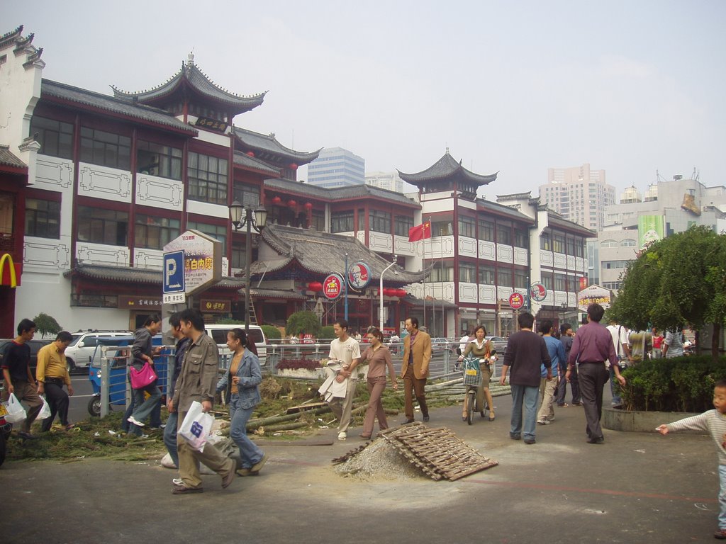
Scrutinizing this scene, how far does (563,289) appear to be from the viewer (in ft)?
201

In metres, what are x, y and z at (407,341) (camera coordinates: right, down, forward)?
(0.81, 1.28, 12.27)

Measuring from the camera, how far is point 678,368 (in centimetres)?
964

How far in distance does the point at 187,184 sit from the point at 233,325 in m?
10.3

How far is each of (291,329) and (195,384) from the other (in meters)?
20.9

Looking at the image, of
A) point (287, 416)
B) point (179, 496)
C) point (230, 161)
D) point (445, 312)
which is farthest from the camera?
point (445, 312)

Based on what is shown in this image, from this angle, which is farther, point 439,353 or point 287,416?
point 439,353

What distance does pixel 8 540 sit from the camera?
5.37m

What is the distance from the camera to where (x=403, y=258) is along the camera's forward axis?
50250mm

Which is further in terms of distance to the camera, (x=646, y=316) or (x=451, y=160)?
(x=451, y=160)

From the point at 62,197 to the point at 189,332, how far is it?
77.2 ft

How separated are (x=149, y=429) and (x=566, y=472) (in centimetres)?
636

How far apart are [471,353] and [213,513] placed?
21.6 ft

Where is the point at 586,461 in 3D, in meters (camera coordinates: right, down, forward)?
(2.71, 2.30, 8.14)

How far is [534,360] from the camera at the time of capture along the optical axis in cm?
954

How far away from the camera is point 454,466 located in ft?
25.1

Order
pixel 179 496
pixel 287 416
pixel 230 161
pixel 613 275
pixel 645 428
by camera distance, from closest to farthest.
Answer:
pixel 179 496 → pixel 645 428 → pixel 287 416 → pixel 230 161 → pixel 613 275

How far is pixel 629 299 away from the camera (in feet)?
33.4

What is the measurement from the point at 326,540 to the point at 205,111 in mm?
32630

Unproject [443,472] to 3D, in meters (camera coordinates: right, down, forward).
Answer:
(0.90, 2.24, 7.47)

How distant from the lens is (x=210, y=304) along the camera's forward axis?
32438 millimetres

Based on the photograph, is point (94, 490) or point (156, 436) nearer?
point (94, 490)

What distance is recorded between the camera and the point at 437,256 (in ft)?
162
